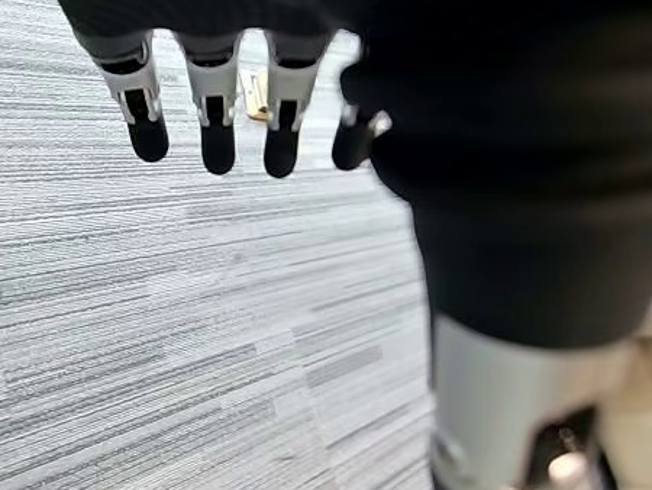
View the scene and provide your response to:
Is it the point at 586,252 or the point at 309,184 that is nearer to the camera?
the point at 586,252

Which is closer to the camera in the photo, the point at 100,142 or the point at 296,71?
the point at 296,71

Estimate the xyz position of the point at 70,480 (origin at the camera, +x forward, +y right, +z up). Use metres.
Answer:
(0.530, -0.310, -0.285)

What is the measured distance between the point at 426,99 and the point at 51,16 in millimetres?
781

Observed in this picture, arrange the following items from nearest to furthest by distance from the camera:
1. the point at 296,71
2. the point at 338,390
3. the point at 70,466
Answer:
the point at 296,71 < the point at 70,466 < the point at 338,390

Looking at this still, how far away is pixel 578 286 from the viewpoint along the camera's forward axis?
67mm

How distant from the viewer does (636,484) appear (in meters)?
1.341

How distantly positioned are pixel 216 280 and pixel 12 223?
0.956ft

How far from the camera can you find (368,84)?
0.070 meters

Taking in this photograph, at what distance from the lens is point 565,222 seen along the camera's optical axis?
6.2 centimetres

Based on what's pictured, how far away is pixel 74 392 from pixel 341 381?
1.458ft

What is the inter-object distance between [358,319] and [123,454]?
0.467 meters

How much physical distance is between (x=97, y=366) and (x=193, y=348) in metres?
0.136

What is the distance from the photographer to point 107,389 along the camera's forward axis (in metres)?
0.593

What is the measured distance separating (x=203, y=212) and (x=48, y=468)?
1.314 ft

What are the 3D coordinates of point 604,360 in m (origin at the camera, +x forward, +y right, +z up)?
(0.076, 0.044, -0.018)

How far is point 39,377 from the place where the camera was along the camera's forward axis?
1.747 ft

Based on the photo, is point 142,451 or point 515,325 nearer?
point 515,325

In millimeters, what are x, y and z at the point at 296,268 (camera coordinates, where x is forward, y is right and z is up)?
(820, -55, -44)

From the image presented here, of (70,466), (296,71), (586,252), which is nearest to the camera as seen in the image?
(586,252)

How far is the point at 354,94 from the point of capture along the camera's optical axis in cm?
7.5

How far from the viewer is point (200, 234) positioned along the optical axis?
70.8 cm

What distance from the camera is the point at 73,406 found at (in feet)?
1.812
